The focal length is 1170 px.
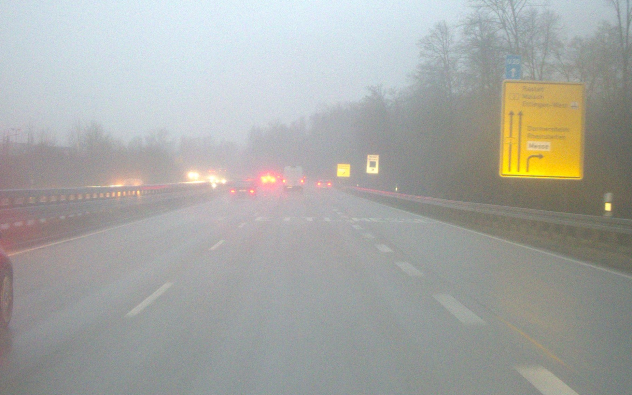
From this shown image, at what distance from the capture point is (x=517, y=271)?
42453 mm

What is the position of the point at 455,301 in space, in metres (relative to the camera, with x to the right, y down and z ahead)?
(5.08, 3.76, 42.63)

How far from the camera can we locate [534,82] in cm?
4230

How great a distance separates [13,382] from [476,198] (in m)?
34.8

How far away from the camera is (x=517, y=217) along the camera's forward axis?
139 feet

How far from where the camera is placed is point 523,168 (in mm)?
42312

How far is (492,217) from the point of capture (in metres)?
42.6

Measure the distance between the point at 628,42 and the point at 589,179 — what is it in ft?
16.5

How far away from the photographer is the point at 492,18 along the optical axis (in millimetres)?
42197

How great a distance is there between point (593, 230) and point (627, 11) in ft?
25.8

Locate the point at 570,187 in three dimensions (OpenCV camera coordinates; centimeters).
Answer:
(919, -35, 4229)

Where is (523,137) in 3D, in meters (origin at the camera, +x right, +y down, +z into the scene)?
(7.50, -2.17, 42.33)

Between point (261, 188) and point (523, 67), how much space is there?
112ft

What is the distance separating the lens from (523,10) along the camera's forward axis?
42.1 meters

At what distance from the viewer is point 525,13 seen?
1656 inches

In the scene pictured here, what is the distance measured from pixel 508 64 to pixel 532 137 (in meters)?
2.76

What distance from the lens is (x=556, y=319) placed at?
4226 centimetres

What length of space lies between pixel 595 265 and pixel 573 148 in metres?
4.25
